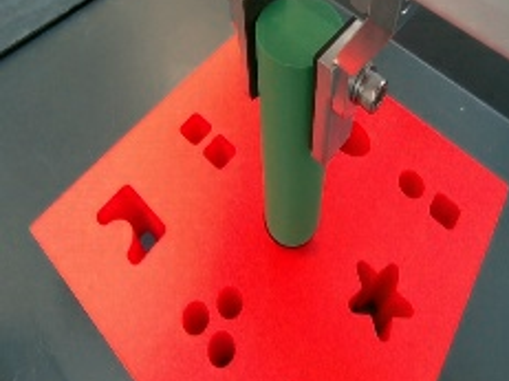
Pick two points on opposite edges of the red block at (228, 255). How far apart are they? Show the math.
Real size ≈ 24.7 cm
Edge pixels: (66, 193), (453, 341)
Size in pixels = √((453 - 66)² + (341 - 193)²) = 414 px
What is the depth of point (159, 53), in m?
0.36
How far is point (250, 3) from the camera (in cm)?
12.6
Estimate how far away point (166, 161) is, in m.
0.24
